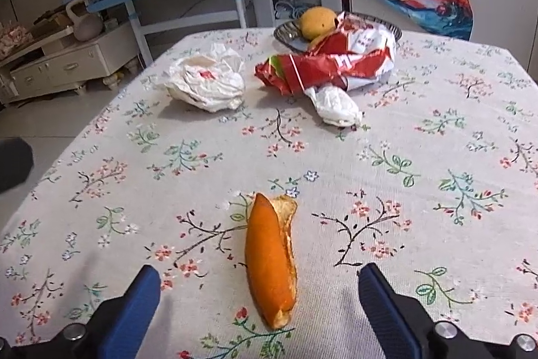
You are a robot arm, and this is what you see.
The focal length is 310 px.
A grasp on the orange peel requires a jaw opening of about 2.3cm.
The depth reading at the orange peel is 13.5cm.
